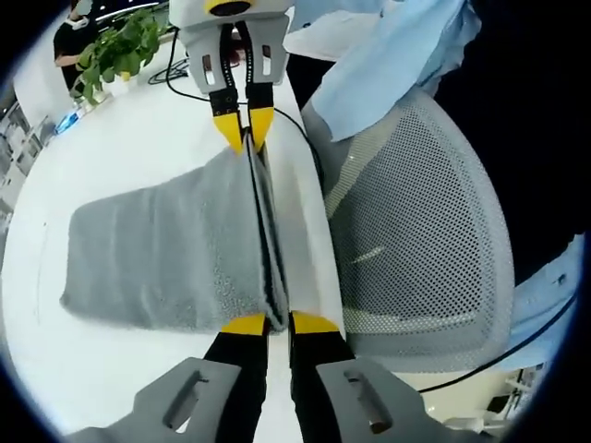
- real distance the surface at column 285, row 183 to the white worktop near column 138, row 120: 0.389 m
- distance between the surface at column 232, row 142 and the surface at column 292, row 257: 0.134 m
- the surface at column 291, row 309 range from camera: 0.191 m
